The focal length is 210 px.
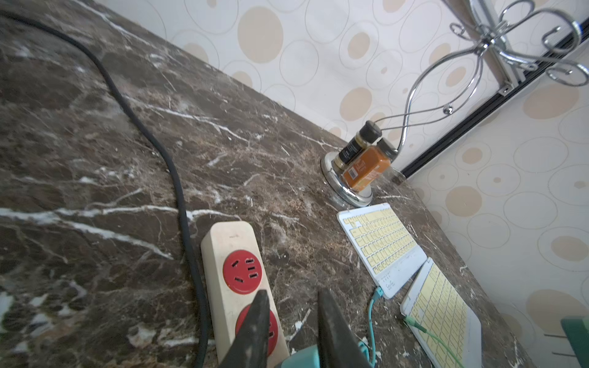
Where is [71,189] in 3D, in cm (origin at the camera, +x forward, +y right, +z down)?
(17.4, -18.7, 0.5)

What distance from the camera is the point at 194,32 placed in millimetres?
443

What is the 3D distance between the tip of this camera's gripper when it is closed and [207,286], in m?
0.12

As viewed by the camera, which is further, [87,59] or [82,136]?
[87,59]

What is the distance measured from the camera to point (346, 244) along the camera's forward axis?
348mm

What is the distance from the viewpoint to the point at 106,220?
0.17 metres

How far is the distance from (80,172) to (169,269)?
0.12 meters

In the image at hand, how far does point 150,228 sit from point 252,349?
17.4 cm

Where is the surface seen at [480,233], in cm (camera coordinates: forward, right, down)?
(67.8, 62.3, 15.4)

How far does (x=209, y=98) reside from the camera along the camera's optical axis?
1.230 feet

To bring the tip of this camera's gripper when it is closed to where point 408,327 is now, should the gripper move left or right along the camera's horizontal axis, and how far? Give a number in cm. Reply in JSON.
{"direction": "right", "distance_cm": 17.5}

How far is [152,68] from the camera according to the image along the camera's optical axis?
1.097 feet

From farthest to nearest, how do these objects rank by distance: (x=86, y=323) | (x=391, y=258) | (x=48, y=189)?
1. (x=391, y=258)
2. (x=48, y=189)
3. (x=86, y=323)

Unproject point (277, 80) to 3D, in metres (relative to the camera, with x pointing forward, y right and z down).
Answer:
(0.552, -0.040, -0.257)

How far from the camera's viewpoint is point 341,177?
0.44 metres

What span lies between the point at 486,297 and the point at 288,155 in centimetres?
65.6

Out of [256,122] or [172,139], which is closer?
[172,139]

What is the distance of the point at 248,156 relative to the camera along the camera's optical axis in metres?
0.34

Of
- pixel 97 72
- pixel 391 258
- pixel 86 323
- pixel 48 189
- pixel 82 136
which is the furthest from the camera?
pixel 391 258

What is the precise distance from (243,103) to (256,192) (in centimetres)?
22.7

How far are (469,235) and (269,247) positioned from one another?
77.9 centimetres

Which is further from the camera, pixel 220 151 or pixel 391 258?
pixel 391 258

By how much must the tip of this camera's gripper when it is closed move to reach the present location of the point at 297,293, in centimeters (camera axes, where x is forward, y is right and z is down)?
(14.3, 0.6, 6.9)

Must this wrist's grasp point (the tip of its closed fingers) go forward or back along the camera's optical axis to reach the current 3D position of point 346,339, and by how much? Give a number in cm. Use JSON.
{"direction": "back", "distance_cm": 2.9}

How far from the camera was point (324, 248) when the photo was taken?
311 millimetres

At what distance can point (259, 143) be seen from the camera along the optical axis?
38.2 cm

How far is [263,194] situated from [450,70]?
2.317 feet
